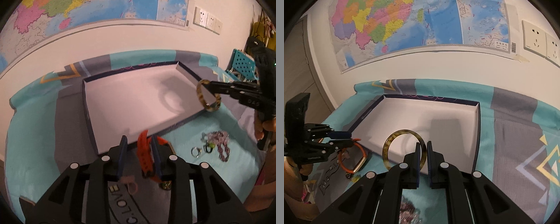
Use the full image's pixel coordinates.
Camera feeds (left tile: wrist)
How far into the scene is the surface at [87, 148], counting from the camera in cm?
Answer: 15.3
From where this photo was taken, how far away is the surface at [95, 34] in cm?
Answer: 22.4
whats closer to the camera the surface at [216, 59] or the surface at [72, 103]
Answer: surface at [72, 103]
Depth of the surface at [189, 103] from the viewer in cm?
Answer: 23.2
Say whether the shallow white box at [131, 103] is located less than 50 centimeters from the camera that shot this.
Answer: Yes.
